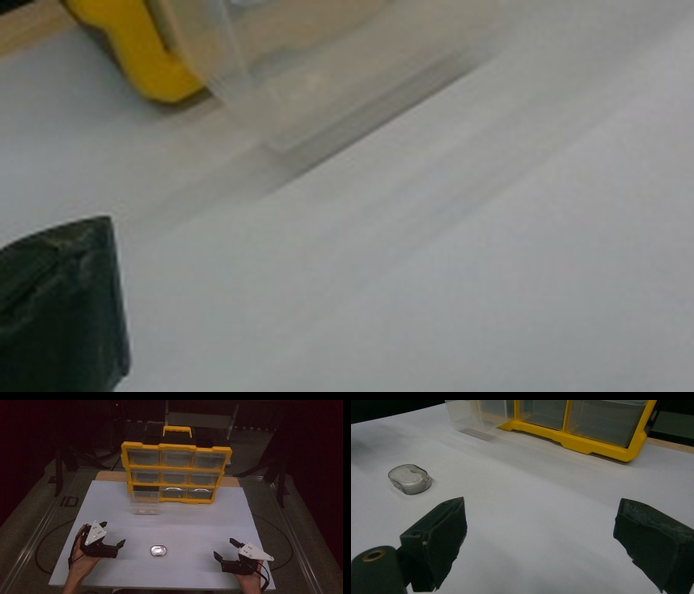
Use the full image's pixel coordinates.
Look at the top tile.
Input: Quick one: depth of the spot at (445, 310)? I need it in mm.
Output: approx. 215 millimetres
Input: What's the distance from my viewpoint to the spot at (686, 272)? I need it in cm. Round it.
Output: approx. 21 centimetres
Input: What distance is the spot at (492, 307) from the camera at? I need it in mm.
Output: approx. 213 millimetres
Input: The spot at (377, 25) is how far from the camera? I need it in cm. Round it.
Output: approx. 24 centimetres
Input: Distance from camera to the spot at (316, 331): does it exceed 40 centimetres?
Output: no
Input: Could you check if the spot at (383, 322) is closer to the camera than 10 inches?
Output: yes
